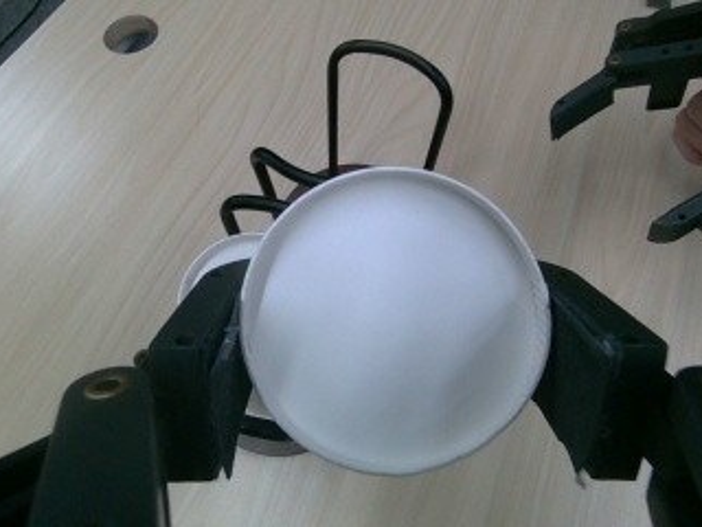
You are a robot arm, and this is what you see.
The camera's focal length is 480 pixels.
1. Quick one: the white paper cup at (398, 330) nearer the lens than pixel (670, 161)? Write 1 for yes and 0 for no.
1
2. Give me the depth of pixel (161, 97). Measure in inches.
15.3
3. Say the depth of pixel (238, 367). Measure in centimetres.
8.3
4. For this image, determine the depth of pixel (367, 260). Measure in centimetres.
8.5
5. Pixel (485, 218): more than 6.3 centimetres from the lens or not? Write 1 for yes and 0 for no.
1
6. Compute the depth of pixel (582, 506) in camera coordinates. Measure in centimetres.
26.8
